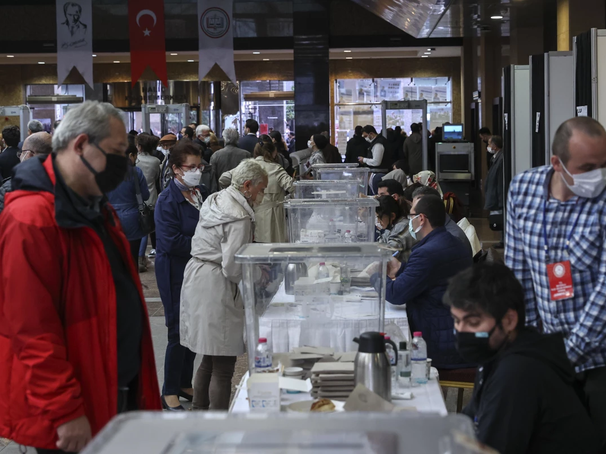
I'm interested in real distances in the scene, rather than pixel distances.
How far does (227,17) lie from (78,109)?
11.6 m

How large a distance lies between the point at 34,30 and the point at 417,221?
15.0 m

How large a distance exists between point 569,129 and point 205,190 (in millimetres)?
3128

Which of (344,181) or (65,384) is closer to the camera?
(65,384)

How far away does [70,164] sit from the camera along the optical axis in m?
2.27

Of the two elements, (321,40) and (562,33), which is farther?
(321,40)

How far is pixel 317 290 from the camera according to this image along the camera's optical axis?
12.0ft

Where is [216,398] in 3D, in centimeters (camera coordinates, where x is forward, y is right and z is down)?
(440, -49, 97)

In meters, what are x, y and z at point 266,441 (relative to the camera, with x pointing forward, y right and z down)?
(1.37, -0.06, 0.38)

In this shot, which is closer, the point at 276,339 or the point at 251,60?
the point at 276,339

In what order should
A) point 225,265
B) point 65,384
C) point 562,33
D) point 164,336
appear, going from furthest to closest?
point 562,33
point 164,336
point 225,265
point 65,384

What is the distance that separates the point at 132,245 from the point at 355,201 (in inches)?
107

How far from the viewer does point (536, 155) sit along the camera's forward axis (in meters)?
8.11

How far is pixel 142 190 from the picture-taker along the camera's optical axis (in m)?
7.68

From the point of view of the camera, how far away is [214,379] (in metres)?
4.42

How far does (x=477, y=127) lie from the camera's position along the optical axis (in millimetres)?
17248

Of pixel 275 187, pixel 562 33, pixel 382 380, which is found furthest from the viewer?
pixel 562 33

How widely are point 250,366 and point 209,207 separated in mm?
1320

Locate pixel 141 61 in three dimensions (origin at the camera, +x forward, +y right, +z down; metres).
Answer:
(13.44, -2.78, -2.85)

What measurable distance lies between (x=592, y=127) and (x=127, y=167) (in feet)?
5.36

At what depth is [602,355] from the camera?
2.84 metres

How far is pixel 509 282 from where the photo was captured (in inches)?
94.5

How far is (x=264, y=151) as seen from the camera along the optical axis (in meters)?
8.58
